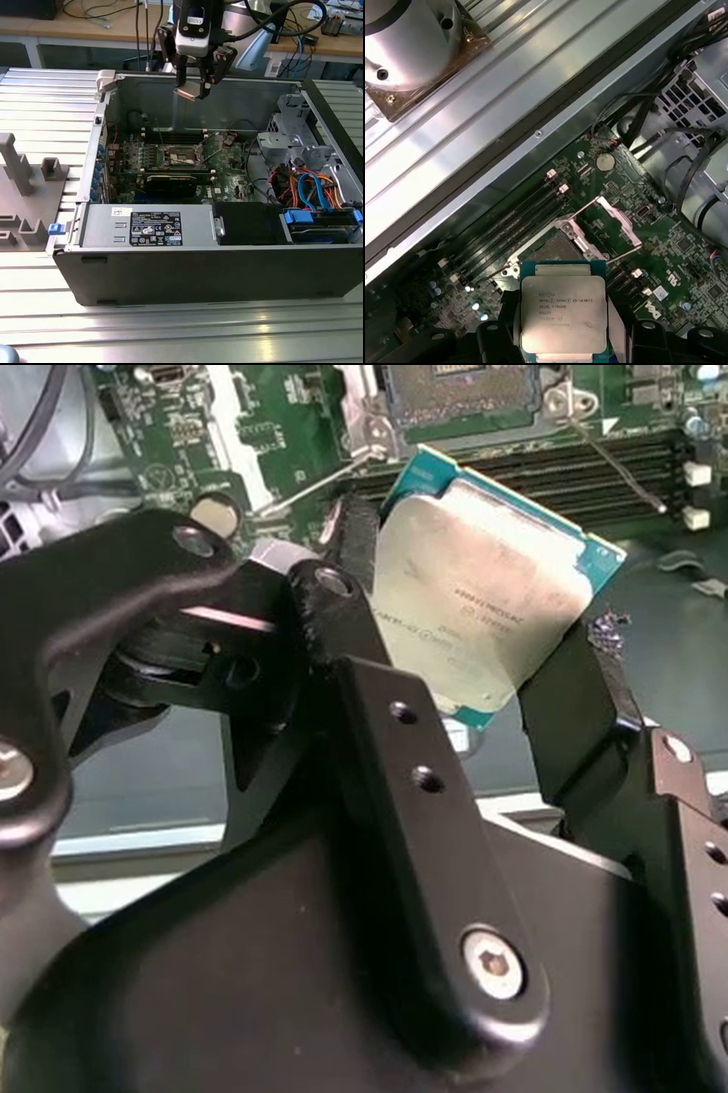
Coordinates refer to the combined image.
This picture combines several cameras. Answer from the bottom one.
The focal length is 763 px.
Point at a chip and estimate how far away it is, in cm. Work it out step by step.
Pixel: (475, 612)
Endpoints: (377, 537), (555, 645)
Span in pixels = √((555 - 377)² + (645 - 537)²) = 208 px
Real span ≈ 3.9 cm
Depth = focal length · real span / span in pixels = 763 · 3.9 / 208 = 14.3 cm
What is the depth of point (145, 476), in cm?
32.2
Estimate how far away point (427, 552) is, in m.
0.140
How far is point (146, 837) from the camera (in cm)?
23.0
